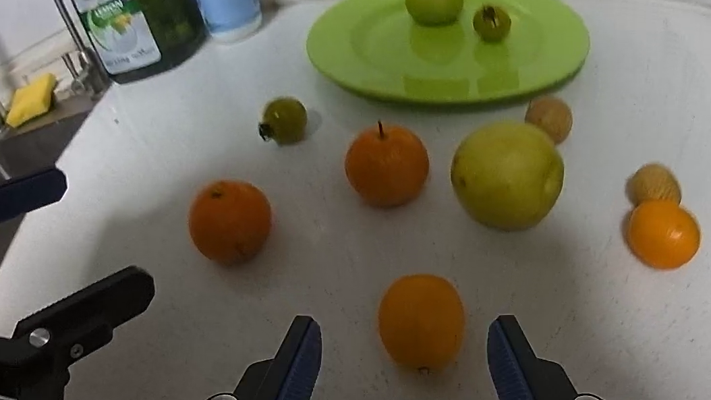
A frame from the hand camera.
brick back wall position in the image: not visible
smaller orange in view: 1
large yellow-green fruit (x, y): [506, 177]
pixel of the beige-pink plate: not in frame
